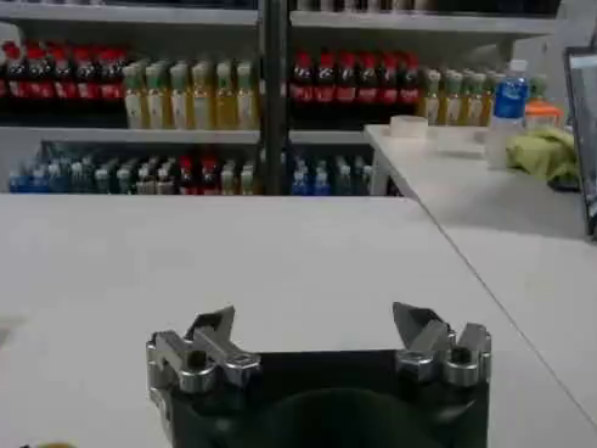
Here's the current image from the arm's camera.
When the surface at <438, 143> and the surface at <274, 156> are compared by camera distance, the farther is the surface at <274, 156>.
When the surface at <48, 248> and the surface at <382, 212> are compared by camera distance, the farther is the surface at <382, 212>.
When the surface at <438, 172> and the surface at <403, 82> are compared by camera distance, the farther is the surface at <403, 82>.
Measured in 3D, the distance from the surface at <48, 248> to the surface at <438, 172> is 673 millimeters.
